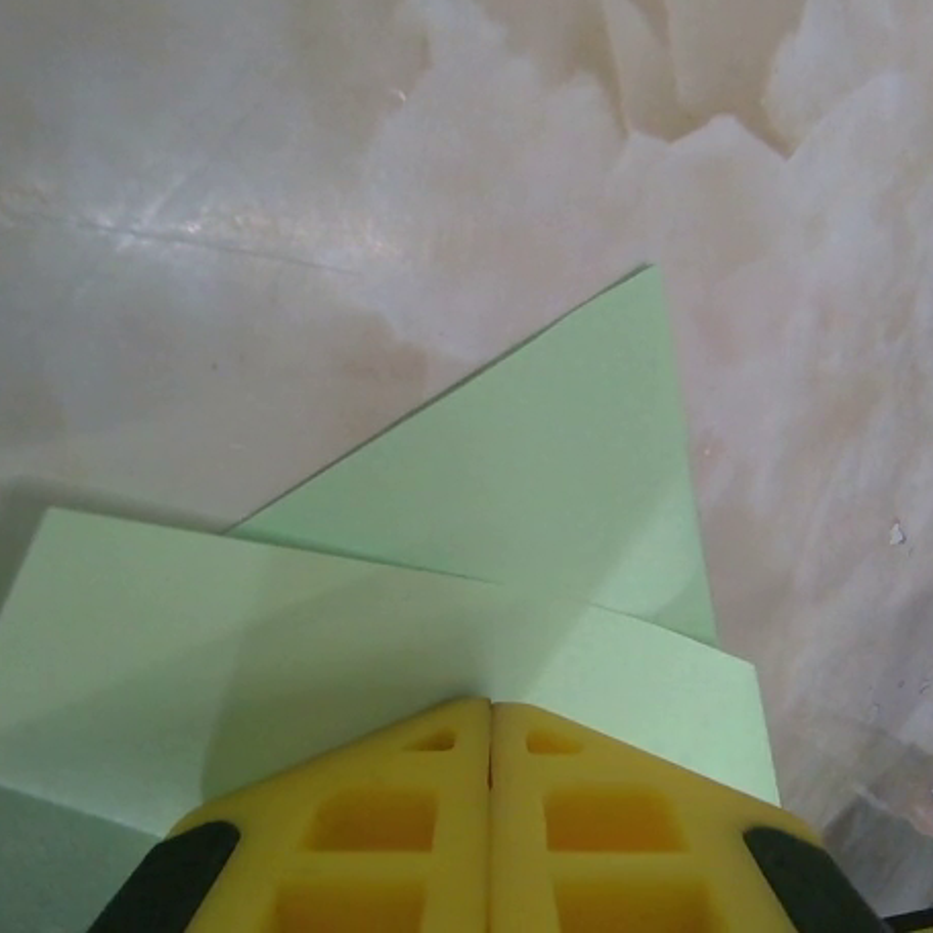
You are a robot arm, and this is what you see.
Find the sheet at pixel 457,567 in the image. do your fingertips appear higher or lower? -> lower
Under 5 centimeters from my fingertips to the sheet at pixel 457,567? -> yes
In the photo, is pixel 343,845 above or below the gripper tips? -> below
